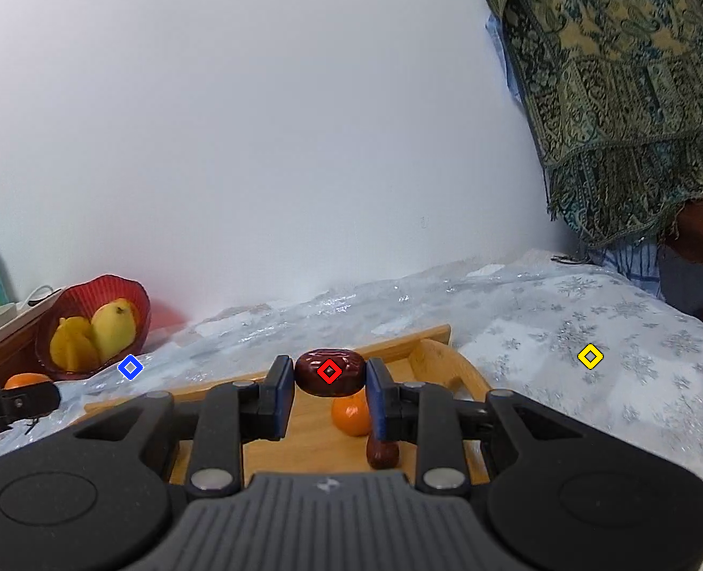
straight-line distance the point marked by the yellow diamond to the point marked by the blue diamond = 52.0 centimetres
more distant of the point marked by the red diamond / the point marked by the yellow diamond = The point marked by the yellow diamond
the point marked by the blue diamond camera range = 45.6 centimetres
